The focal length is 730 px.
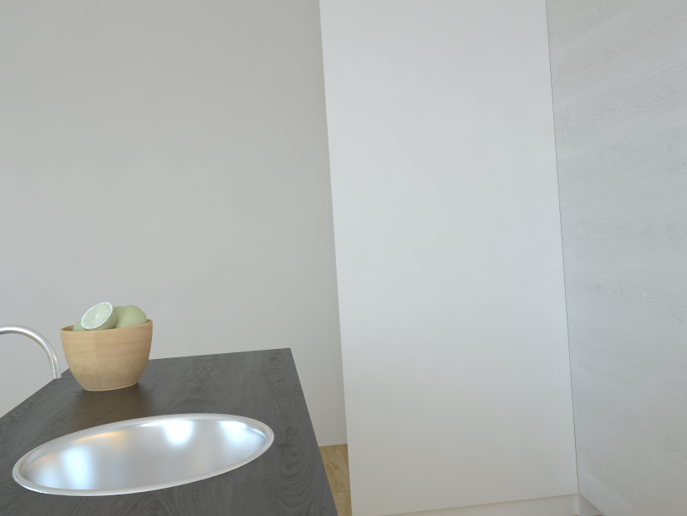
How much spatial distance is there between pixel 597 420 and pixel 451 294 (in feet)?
2.43

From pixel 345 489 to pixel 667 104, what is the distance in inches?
92.5

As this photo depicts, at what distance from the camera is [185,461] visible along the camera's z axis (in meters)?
1.37

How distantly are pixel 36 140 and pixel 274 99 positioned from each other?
1.36m

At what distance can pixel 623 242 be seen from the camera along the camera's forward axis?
258cm

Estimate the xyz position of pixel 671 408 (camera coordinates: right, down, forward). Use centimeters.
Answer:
(104, 48, 236)

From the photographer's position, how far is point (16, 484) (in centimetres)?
106

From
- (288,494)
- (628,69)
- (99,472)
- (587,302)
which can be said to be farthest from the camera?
(587,302)

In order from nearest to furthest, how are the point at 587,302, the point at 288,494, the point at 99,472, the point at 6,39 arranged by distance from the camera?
1. the point at 288,494
2. the point at 99,472
3. the point at 587,302
4. the point at 6,39

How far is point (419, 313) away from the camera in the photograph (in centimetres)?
304

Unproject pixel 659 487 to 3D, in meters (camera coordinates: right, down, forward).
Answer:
(1.05, 0.76, 2.48)

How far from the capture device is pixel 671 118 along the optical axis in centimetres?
222

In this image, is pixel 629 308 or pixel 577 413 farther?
pixel 577 413

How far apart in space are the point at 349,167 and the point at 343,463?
1.83 meters

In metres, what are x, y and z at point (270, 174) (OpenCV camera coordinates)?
(-0.43, -0.49, 4.29)

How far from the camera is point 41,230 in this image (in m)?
4.15

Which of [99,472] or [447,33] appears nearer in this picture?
[99,472]

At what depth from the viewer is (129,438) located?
1.36m

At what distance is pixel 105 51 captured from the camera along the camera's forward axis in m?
4.16

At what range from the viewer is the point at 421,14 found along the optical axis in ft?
9.82

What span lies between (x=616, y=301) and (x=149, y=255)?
2620 mm

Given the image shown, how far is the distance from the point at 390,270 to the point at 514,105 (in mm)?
867

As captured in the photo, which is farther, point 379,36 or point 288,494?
point 379,36
